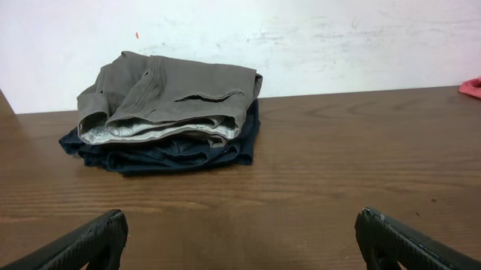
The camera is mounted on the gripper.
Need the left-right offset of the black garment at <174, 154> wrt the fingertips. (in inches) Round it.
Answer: 4in to the left
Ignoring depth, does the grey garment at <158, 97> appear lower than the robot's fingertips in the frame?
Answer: no
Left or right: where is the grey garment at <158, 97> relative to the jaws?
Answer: left
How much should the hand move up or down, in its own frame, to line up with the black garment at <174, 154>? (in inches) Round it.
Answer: 4in down
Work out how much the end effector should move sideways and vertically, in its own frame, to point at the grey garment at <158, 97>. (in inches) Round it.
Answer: 6in to the left / 2in down
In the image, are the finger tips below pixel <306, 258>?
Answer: no
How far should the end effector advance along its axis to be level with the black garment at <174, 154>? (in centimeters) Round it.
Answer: about 23cm
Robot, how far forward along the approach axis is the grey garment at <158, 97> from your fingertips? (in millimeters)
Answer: about 335mm
